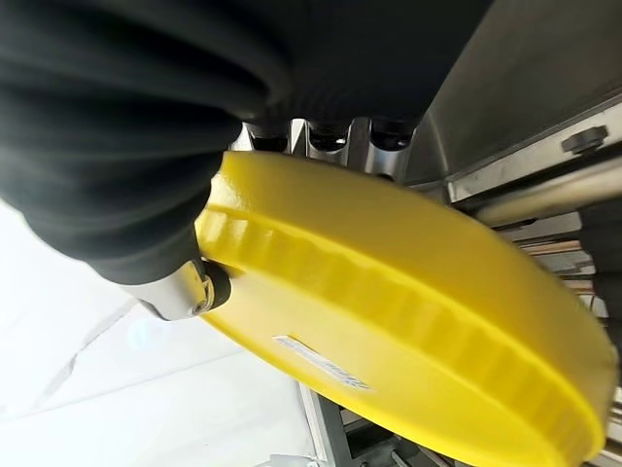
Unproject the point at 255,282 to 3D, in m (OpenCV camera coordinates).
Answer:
(-0.014, 0.011, 0.106)

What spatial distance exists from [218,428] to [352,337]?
41.1cm

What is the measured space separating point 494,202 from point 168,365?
42.4cm

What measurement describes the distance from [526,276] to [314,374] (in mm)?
141

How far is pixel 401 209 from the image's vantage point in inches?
3.43

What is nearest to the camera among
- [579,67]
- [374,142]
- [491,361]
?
[491,361]

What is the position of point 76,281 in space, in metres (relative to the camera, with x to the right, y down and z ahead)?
(-0.288, 0.042, 0.403)

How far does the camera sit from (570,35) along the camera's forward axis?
139 mm

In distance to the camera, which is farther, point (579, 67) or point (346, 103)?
point (579, 67)

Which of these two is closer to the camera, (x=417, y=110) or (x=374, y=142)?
(x=417, y=110)

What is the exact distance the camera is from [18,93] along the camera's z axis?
1.43 inches

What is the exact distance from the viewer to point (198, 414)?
1.404ft

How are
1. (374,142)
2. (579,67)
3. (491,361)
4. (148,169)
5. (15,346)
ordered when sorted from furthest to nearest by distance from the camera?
(15,346)
(579,67)
(374,142)
(491,361)
(148,169)

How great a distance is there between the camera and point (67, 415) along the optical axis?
39.5cm

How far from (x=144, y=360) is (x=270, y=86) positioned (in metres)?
0.45

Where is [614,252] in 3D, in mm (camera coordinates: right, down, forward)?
(154, 1, 146)

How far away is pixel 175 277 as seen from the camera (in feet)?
0.26

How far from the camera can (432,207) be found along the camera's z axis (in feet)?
0.29

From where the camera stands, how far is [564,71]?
15.0 centimetres

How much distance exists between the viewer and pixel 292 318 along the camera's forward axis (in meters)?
0.12

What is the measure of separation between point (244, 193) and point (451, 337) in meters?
0.07

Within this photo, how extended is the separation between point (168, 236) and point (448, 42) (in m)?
0.07

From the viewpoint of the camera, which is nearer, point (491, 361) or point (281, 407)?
point (491, 361)
